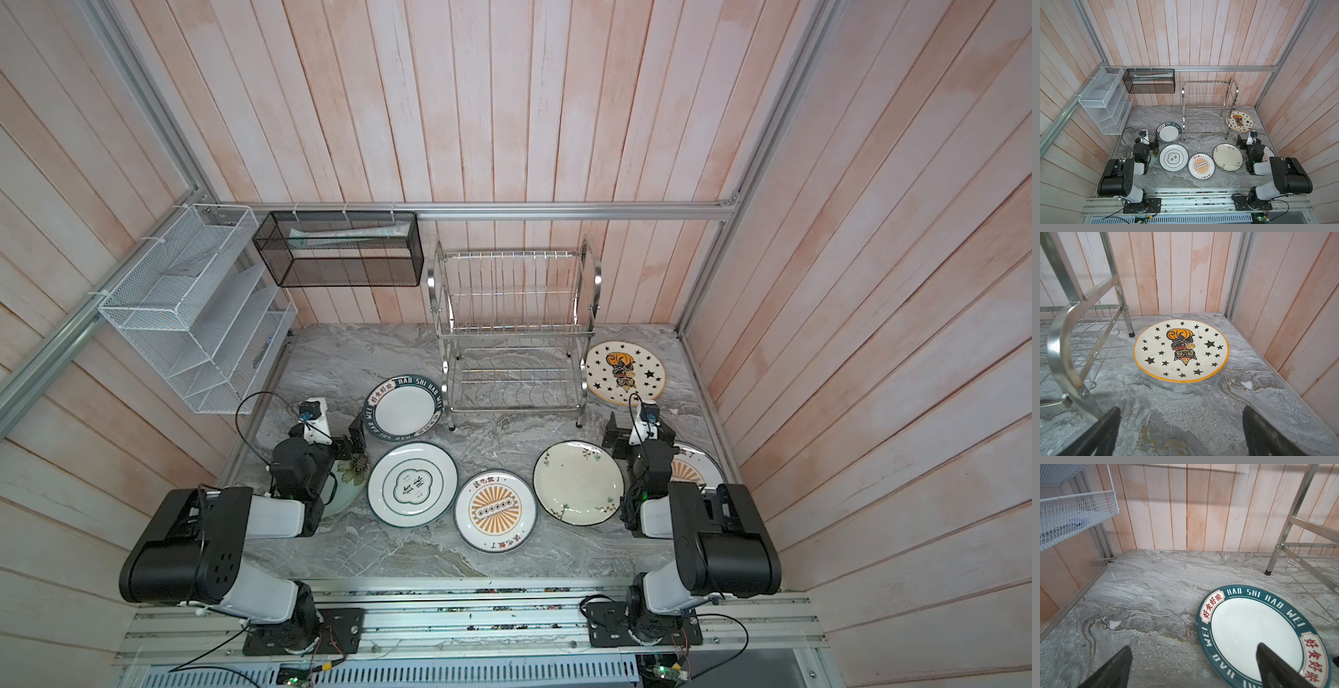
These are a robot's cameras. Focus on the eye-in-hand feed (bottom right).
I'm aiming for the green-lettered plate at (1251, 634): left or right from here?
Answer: Right.
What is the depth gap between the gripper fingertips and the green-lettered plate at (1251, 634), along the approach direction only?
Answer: 0.09 m.
